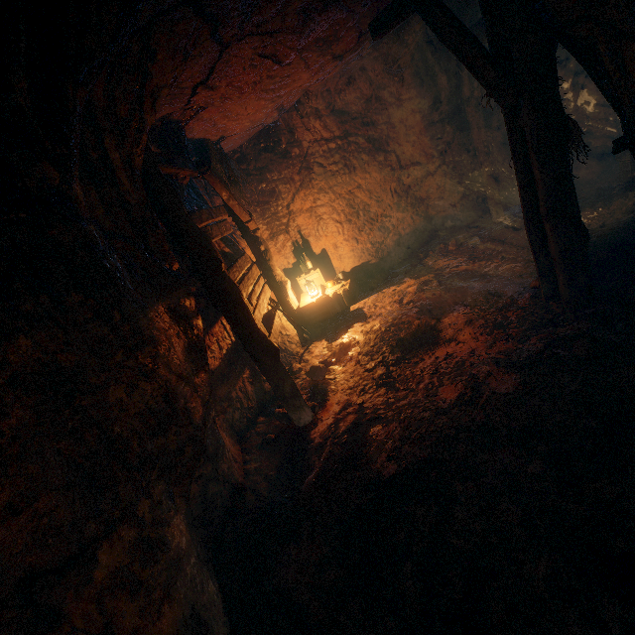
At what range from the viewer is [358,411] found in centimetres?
448

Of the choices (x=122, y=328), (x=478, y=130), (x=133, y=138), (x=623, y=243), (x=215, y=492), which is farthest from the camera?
(x=478, y=130)

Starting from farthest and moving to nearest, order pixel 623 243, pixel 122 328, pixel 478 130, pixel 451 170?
pixel 451 170 → pixel 478 130 → pixel 623 243 → pixel 122 328

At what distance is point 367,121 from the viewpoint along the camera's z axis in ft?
25.0

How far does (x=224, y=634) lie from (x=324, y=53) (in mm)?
6987

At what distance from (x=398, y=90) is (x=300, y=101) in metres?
2.24

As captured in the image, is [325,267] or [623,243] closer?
[623,243]

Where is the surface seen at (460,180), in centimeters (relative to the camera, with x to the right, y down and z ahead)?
(380, -364, 841)

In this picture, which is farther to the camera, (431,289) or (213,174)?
(431,289)

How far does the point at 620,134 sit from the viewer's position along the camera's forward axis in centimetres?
800

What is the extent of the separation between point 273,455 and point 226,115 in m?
5.64

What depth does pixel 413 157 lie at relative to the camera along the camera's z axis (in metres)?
8.08

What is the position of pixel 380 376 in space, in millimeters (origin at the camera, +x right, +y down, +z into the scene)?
(990, 928, 4988)

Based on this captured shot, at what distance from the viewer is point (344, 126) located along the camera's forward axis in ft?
24.7

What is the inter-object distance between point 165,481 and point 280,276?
509 centimetres

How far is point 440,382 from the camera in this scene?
4.24 metres

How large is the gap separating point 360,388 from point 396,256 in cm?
510

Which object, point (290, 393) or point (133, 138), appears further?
point (290, 393)

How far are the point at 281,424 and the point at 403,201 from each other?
6.69 meters

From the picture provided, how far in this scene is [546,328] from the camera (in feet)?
13.7

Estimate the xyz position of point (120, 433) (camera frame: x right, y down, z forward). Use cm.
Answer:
(-165, 97, 266)

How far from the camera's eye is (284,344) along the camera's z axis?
6.59 metres

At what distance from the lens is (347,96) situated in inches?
289
